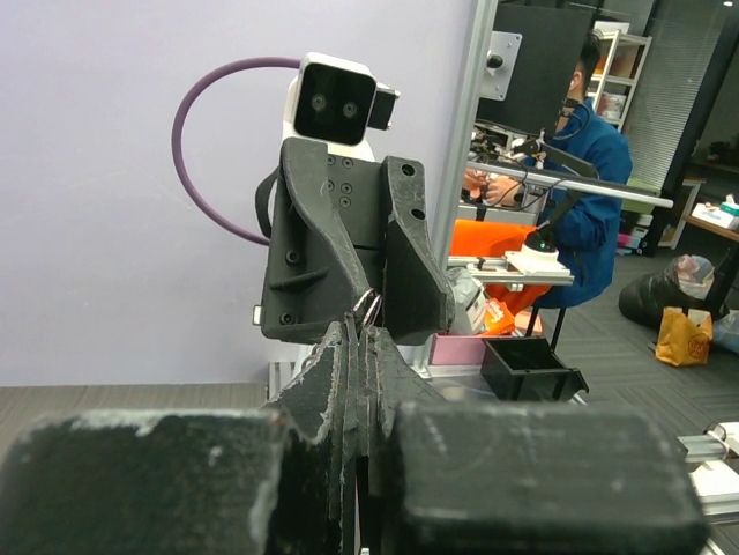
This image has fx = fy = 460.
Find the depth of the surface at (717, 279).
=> 2.73 metres.
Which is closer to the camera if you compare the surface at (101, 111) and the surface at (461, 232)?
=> The surface at (101, 111).
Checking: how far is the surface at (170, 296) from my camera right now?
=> 0.76 metres.
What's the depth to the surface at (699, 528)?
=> 0.03 metres.
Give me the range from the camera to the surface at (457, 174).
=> 0.75 metres.
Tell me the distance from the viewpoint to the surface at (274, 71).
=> 0.65 metres.
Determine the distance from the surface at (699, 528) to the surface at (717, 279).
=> 3.42 metres.
